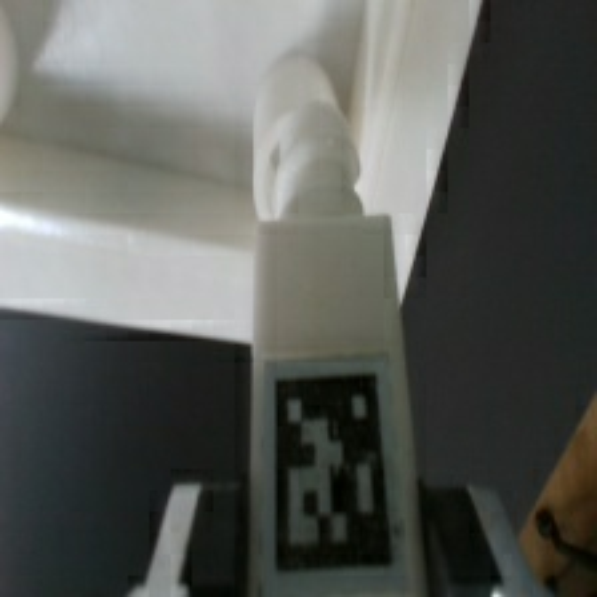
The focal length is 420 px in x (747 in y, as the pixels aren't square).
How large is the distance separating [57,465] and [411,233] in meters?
0.20

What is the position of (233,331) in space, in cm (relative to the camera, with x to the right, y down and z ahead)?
(-2.7, 0.8, 16.1)

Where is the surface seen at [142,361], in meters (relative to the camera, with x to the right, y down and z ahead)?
(-0.077, 0.018, 0.203)

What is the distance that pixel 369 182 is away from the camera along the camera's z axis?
14.5 centimetres

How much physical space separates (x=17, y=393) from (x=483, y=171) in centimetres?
22.4

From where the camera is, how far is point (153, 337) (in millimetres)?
198

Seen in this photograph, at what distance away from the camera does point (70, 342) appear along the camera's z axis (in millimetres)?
196

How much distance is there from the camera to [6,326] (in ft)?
0.62

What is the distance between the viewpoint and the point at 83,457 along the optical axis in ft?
0.74

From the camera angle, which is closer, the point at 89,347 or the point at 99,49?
the point at 99,49

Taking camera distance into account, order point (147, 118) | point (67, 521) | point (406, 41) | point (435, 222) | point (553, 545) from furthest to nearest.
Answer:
point (553, 545), point (67, 521), point (435, 222), point (147, 118), point (406, 41)

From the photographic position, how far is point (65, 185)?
0.15 m

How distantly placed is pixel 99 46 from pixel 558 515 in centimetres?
175.7

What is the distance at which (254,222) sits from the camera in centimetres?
15.7

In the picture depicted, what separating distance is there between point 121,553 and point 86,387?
0.09 metres

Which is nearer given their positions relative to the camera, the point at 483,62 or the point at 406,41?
the point at 406,41

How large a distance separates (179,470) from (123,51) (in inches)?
5.39

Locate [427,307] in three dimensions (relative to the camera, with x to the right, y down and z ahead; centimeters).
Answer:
(6.1, 0.4, 20.4)

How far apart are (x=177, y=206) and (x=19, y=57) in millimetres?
59

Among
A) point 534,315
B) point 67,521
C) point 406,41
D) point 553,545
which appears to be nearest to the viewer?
point 406,41

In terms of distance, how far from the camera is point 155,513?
249 millimetres

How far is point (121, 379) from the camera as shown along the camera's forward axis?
0.678 feet

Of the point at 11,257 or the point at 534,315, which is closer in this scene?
the point at 11,257
